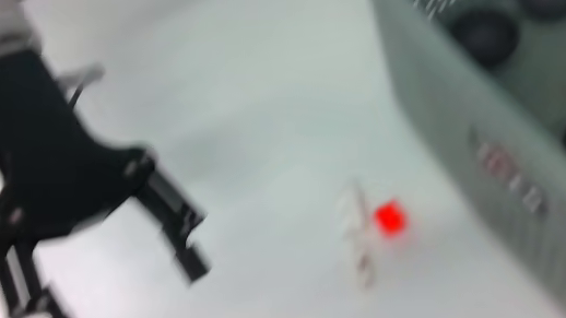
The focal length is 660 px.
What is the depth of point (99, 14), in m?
0.612
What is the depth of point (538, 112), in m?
0.451
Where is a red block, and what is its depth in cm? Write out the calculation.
Pixel: (391, 219)
Endpoints: (384, 205), (398, 233)
Size in the image = sqrt((398 - 384)^2 + (233 - 205)^2) = 31 px
True size: about 2.1 cm
Distance = focal length * true size / size in the image = 660 * 2.1 / 31 = 44.7 cm
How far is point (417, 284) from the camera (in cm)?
40.2
